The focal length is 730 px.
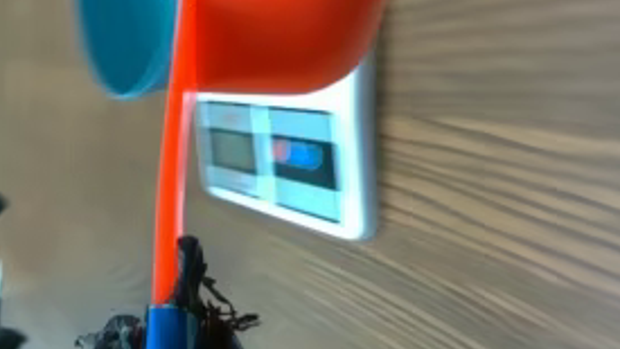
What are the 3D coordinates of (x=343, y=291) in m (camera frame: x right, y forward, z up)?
(0.015, 0.392, -0.059)

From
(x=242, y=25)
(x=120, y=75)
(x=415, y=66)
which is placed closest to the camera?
(x=242, y=25)

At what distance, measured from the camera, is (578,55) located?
10.73 inches

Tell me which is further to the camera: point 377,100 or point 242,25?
point 377,100

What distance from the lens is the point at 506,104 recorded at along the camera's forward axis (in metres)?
0.299

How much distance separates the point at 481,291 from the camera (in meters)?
0.317

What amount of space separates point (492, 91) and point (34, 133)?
0.753m

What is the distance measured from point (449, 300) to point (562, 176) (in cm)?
7.9

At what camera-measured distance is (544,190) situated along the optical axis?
289 mm

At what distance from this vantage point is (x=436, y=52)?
1.072 ft

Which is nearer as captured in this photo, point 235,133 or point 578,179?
point 578,179

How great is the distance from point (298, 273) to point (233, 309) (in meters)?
0.085

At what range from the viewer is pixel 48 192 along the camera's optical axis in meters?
0.862

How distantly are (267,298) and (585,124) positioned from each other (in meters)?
0.237

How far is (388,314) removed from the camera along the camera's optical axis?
36.3 centimetres

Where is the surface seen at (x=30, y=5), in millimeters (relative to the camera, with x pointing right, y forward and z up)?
(-370, 914, 223)

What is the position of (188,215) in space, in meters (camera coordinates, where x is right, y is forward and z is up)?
(-0.090, 0.537, -0.030)

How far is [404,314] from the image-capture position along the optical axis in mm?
355

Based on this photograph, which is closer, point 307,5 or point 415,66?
point 307,5

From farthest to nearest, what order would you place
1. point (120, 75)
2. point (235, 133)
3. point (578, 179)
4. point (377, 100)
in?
1. point (235, 133)
2. point (120, 75)
3. point (377, 100)
4. point (578, 179)

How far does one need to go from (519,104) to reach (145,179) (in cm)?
37.9

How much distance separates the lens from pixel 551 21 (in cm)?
28.0

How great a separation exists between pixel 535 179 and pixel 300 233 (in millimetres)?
160
